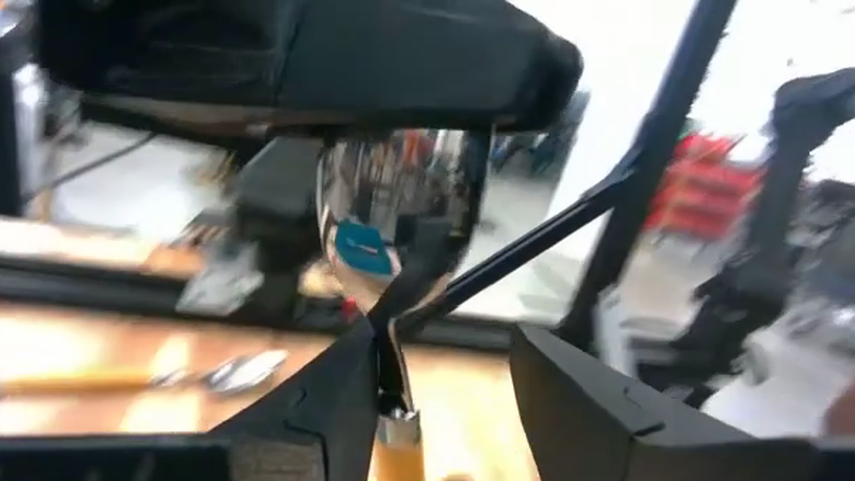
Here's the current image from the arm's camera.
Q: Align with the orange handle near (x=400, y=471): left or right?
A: Left.
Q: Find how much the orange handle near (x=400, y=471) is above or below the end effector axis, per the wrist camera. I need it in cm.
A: 2.2 centimeters down.
